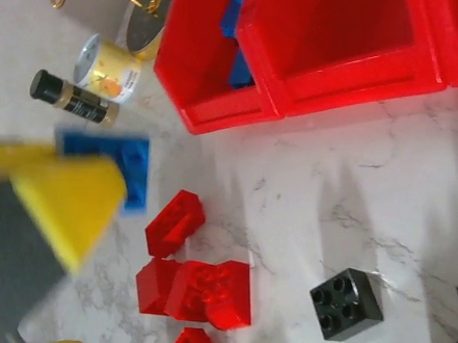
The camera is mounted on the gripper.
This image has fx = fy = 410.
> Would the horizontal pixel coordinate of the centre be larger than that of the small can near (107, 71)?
yes
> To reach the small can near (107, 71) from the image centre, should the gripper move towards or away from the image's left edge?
towards
